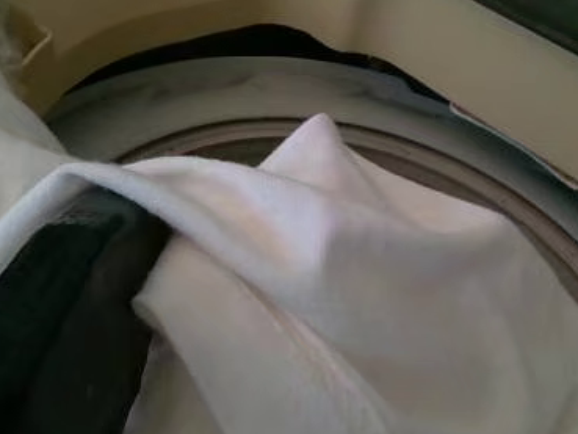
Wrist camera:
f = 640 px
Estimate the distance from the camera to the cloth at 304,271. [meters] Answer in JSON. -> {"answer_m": 0.083}
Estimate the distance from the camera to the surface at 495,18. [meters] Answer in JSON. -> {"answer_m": 0.362}
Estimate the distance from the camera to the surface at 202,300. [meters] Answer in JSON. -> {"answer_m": 0.084}
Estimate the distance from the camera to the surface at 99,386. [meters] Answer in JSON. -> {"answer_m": 0.074}
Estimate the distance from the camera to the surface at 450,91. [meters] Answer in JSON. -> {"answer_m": 0.407}
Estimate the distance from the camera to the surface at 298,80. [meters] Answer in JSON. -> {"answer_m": 0.484}
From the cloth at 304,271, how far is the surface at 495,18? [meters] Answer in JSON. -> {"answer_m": 0.329}
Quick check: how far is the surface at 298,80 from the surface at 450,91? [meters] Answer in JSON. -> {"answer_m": 0.127}
